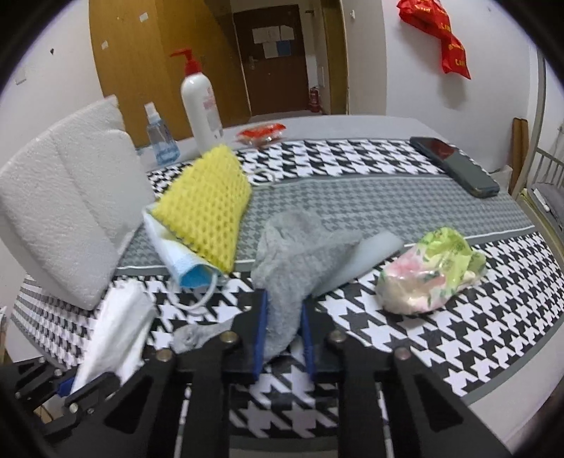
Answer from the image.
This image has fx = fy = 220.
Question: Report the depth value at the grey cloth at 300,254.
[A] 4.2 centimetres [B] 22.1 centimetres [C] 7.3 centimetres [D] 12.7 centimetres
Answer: [D]

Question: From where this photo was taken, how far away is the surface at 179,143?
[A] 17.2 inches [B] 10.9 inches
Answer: [A]

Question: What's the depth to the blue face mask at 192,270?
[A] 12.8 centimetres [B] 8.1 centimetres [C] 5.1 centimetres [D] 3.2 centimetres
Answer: [A]

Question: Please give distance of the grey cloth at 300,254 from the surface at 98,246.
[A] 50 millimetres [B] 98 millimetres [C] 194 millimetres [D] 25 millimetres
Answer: [C]

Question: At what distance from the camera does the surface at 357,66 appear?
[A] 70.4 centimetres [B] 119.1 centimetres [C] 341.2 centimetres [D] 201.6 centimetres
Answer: [B]

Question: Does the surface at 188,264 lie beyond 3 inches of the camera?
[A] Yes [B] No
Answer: [A]

